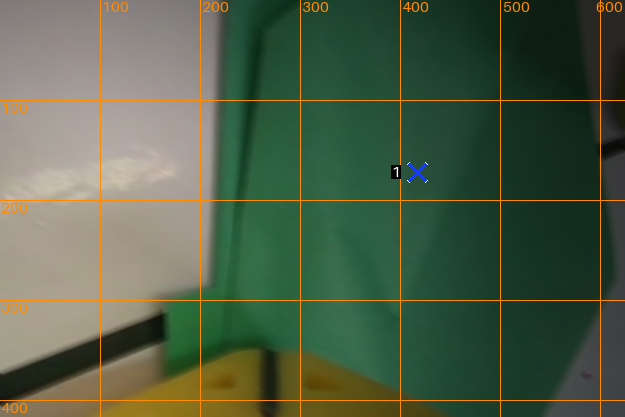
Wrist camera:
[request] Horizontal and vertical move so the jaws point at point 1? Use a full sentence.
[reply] The in-plane displacement between the gripper axis and point 1 amounts to 27mm right and 21mm up.
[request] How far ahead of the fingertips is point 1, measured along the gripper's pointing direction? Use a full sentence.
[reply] Along the tool axis, point 1 sits beyond the tool tip by 30mm.
